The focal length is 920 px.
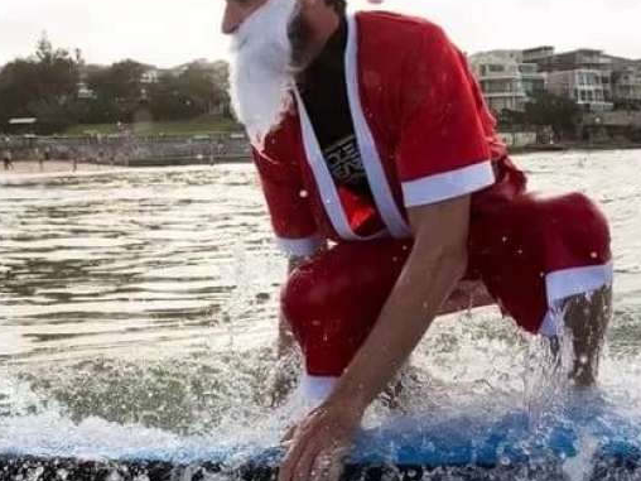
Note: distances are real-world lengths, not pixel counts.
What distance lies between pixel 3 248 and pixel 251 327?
593 cm

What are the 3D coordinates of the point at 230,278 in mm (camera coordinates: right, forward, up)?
(-741, 7766, -313)

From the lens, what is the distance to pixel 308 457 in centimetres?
219

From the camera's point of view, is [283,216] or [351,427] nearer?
[351,427]

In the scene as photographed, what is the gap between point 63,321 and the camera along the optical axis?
5.86m

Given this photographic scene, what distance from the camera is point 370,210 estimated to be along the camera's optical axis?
8.80 ft

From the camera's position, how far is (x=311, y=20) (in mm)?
2475

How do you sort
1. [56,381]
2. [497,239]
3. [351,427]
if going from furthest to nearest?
[56,381], [497,239], [351,427]

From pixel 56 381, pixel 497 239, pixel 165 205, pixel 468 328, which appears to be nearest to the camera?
pixel 497 239

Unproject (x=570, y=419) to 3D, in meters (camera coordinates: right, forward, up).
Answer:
(0.70, 2.52, -0.50)

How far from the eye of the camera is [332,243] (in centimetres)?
314

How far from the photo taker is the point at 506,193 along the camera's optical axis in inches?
106

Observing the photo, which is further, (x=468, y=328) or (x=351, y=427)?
(x=468, y=328)

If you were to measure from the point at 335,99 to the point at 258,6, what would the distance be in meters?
0.32

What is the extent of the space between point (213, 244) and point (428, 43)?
8.35 m

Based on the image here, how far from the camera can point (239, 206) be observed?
17962 mm

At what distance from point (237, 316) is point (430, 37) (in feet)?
12.3

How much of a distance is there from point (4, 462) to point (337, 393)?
0.95 m

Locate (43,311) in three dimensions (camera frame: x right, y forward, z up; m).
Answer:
(-1.82, 6.27, -0.46)

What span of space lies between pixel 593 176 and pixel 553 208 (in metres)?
28.0

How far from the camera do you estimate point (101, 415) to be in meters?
3.58

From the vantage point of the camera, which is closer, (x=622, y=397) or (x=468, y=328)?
(x=622, y=397)

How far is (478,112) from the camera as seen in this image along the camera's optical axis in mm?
2554
